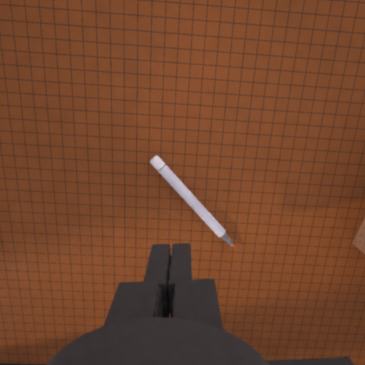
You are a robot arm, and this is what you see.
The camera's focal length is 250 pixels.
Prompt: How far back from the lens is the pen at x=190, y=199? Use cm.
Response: 18.3

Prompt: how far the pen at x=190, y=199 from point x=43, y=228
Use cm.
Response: 11.6

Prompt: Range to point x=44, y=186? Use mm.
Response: 189

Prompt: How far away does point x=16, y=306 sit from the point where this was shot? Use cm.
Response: 22.1

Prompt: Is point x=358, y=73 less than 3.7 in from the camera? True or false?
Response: false

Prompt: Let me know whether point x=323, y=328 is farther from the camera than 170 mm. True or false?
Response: true

